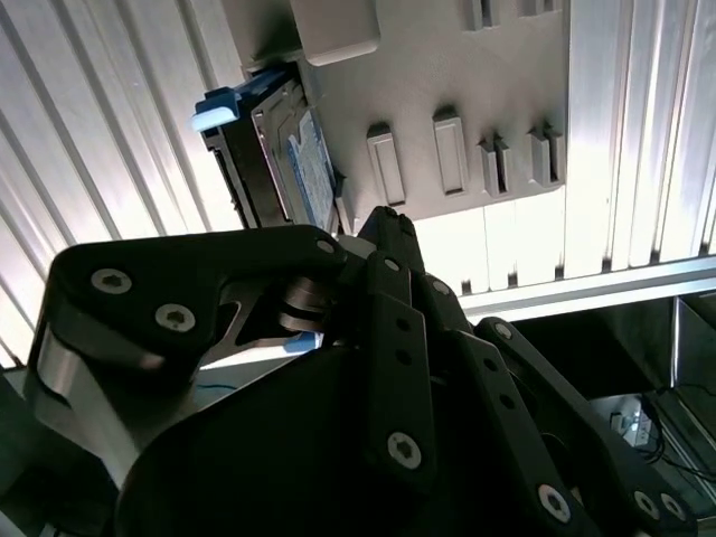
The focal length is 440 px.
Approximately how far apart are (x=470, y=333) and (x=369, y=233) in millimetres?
54

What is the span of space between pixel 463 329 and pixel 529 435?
0.112ft

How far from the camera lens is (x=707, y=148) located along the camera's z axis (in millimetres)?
323

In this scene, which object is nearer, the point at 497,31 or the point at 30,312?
the point at 497,31

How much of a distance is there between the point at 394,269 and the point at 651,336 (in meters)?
1.457

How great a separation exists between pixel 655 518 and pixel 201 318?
85 mm

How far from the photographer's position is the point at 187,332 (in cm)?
7.3

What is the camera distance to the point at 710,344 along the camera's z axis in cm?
124.2

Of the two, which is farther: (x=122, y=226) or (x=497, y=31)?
(x=122, y=226)

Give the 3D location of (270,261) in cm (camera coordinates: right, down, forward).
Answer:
(-1.9, -0.1, 9.7)

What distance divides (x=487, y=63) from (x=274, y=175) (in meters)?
0.192

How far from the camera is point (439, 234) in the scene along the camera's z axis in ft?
1.183

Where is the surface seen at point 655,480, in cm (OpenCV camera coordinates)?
(5.7, 4.1, 8.4)

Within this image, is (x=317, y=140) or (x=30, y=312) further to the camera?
(x=30, y=312)

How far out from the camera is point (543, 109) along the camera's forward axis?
307 millimetres

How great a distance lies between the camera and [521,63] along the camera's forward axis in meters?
0.292

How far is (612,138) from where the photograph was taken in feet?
1.051

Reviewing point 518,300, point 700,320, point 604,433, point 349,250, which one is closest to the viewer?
point 604,433

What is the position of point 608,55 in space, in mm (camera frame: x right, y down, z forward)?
(168, -141, 293)

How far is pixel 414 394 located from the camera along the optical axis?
7.8cm

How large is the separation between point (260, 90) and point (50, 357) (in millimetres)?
147

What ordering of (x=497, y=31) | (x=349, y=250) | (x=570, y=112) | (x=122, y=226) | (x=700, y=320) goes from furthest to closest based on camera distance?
(x=700, y=320) > (x=122, y=226) > (x=570, y=112) > (x=497, y=31) > (x=349, y=250)

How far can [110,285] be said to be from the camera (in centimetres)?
7.5
